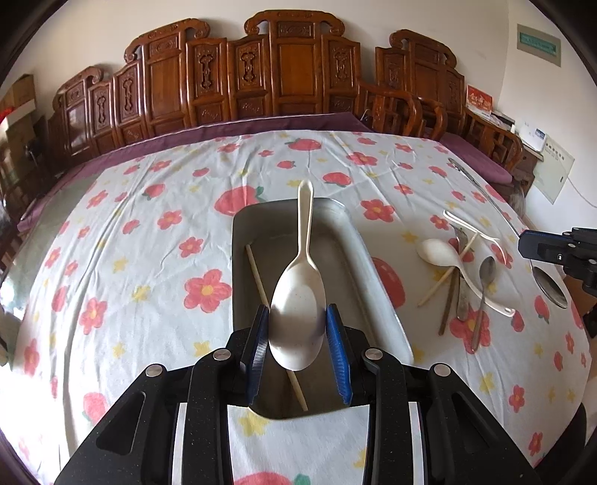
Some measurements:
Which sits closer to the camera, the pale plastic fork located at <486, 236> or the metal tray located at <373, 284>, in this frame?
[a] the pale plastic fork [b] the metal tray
[b] the metal tray
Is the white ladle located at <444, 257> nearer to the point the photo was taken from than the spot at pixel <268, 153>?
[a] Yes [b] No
[a] Yes
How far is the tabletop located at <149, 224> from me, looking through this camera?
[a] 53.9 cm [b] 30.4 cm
[b] 30.4 cm
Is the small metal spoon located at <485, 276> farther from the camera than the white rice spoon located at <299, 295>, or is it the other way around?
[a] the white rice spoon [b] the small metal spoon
[b] the small metal spoon
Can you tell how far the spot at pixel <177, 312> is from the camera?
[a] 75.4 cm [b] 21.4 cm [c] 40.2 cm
[b] 21.4 cm
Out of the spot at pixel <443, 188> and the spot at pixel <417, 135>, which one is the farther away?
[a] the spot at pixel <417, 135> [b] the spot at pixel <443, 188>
[a] the spot at pixel <417, 135>
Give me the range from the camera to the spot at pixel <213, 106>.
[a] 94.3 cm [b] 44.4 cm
[a] 94.3 cm
